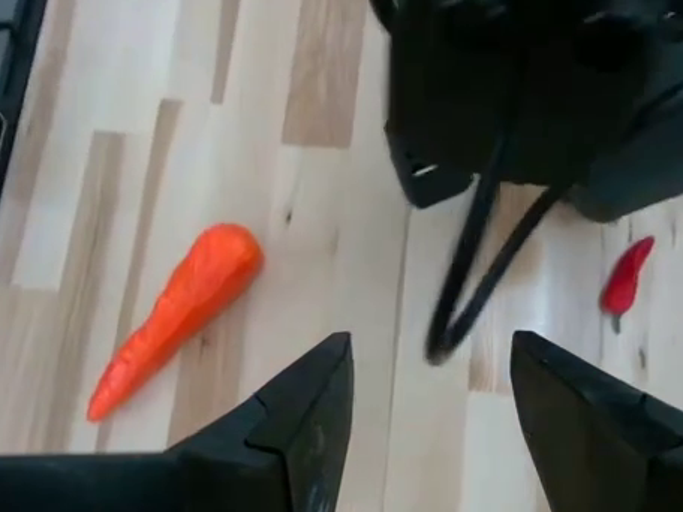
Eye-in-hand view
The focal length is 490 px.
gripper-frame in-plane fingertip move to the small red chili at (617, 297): right: 12.6 cm, down: 5.8 cm
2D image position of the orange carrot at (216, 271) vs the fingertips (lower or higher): higher
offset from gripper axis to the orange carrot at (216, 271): left: 10.6 cm, down: 4.0 cm
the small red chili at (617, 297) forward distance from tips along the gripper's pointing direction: 16.8 cm
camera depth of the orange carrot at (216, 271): 27.3 cm
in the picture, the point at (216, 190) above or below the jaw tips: above
